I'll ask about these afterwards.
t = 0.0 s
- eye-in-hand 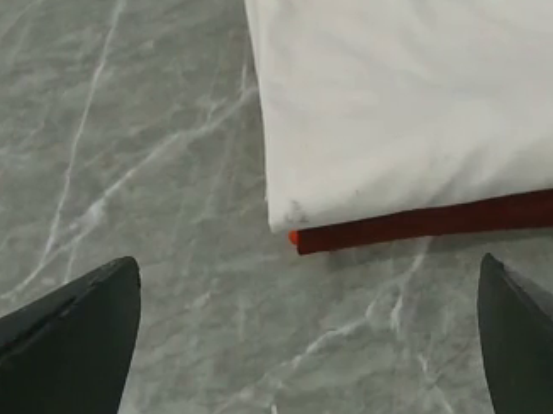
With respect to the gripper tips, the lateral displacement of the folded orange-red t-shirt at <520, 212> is 11.6 centimeters right.
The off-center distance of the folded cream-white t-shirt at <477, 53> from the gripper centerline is 9.4 centimeters right.
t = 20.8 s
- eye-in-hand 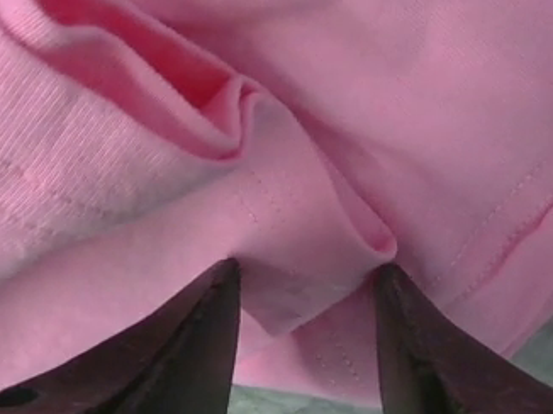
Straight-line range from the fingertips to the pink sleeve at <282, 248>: 0.8 centimeters.
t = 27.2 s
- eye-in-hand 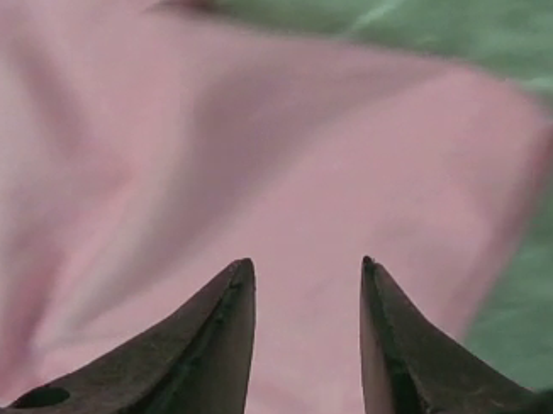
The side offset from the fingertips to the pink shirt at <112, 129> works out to 7.4 centimeters left.
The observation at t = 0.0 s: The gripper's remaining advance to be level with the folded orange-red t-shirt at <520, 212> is 16.1 centimeters.
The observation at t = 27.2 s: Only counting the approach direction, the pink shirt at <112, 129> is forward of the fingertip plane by 9.1 centimeters.
